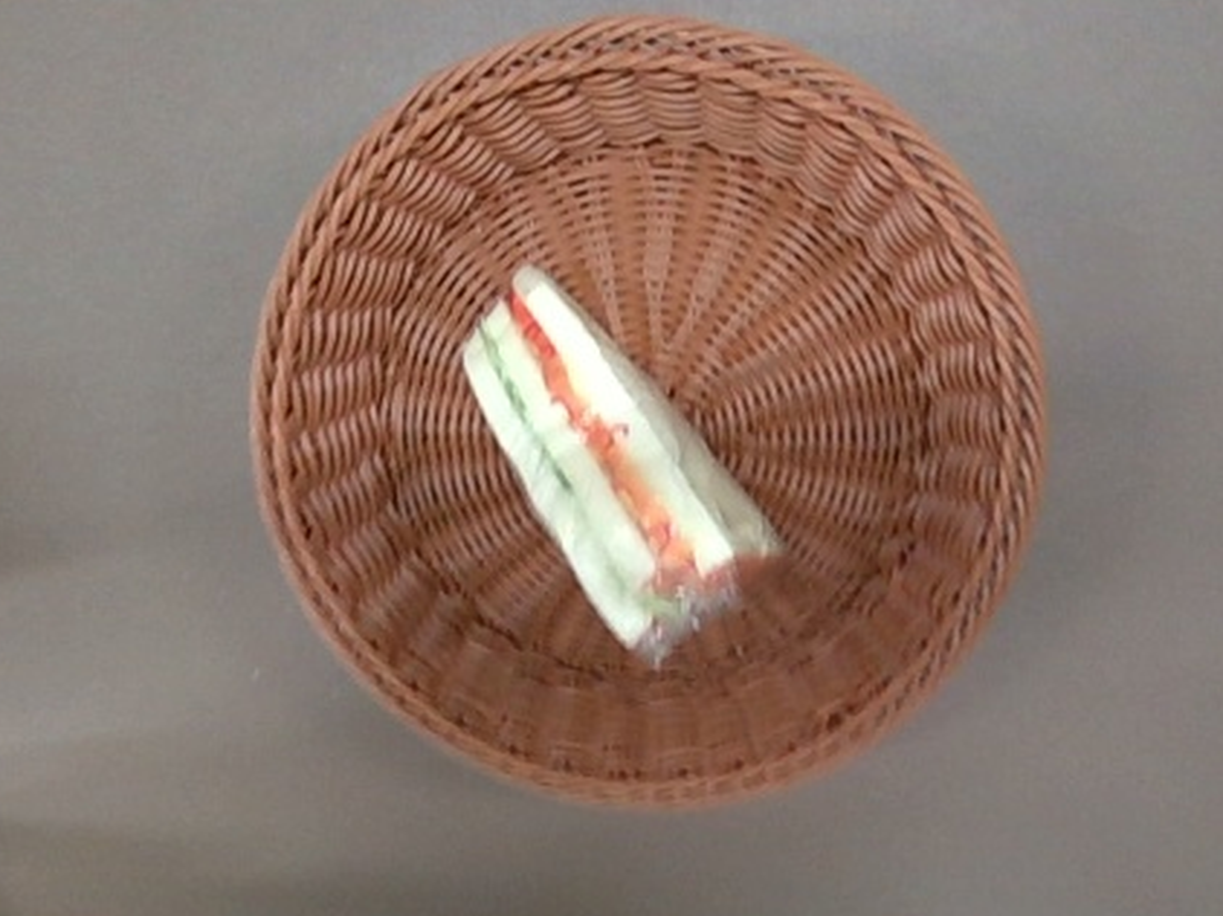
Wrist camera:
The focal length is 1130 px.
| breadth of the basket | 28.6 cm |
| camera depth of the sandwich | 37.0 cm |
| the basket distance from viewpoint | 40.4 cm |
